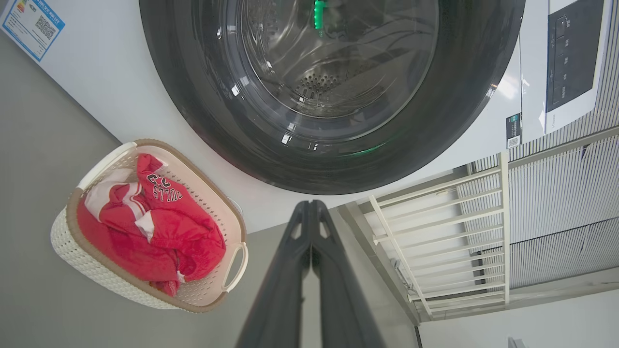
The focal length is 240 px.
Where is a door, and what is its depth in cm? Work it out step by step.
Pixel: (464, 96)
Edges: (170, 97), (491, 97)
Apparent size = 491 − 170 = 321 px
Real size ≈ 47.9 cm
Distance from the camera = focal length × real size ÷ apparent size = 240 × 47.9 ÷ 321 = 35.8 cm
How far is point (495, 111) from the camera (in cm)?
38.0
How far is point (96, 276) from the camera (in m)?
0.32
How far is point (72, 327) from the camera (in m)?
0.32
